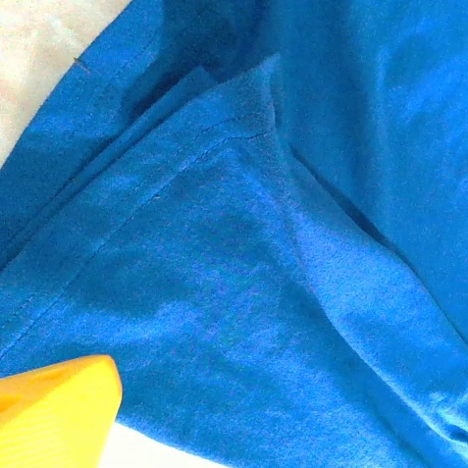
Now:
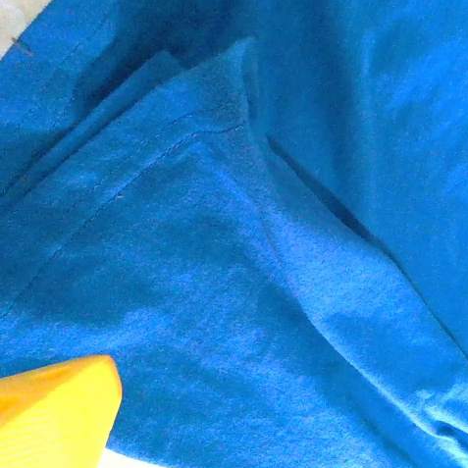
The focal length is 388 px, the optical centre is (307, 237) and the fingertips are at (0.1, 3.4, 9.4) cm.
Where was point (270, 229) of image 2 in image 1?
[291, 227]
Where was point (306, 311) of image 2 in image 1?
[324, 308]
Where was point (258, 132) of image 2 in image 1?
[282, 140]
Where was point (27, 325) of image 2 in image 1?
[74, 312]
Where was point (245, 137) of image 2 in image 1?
[272, 143]
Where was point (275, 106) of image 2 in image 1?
[296, 116]
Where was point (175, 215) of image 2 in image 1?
[206, 214]
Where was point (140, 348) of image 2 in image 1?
[171, 339]
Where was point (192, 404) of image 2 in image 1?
[218, 395]
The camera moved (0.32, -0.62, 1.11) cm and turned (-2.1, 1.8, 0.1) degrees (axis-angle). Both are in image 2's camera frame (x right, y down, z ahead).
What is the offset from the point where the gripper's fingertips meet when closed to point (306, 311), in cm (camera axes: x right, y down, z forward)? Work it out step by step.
Same point in image 1: (324, 308)
Lens distortion: small
Corrected for the turn = (324, 308) rotated by (2.1, -1.8, -0.1) degrees = (312, 293)
Disparity in y = 293 - 311 = -18 px
Pixels from centre = 293 - 237 = 56 px
Depth = (focal length × move down - pixels from centre × move ahead) / disparity = (388 × (-0.62) - 56 × 1.11) / (-18) = (-240.56 - 62.16) / (-18) = -302.72 / (-18) = 16.8 cm
Right of the camera = (x - centre x) × depth / focal length = (306 - 307) × 16.8 / 388 = 0.0 cm
Down from the camera = (y - centre y) × depth / focal length = (311 - 237) × 16.8 / 388 = 3.2 cm
Offset = (right, down, depth) - fingertips = (0.0, 3.2, 16.8) - (0.1, 3.4, 9.4) = (-0.1, -0.2, 7.4) cm
If I closed now, would that point be between the fingertips? no
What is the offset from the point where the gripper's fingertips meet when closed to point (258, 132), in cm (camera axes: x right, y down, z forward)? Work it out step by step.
Same point in image 1: (282, 140)
Lens distortion: small, but the parallax is too slight for a reliable depth
Depth by eye ≈ 15.1 cm
Right of the camera = (x - centre x) × depth / focal length = (258 - 307) × 15.1 / 388 = -1.9 cm
Down from the camera = (y - centre y) × depth / focal length = (132 - 237) × 15.1 / 388 = -4.1 cm
Offset = (right, down, depth) - fingertips = (-1.9, -4.1, 15.1) - (0.1, 3.4, 9.4) = (-2.0, -7.5, 5.7) cm
If I closed now, would that point be between the fingertips? no
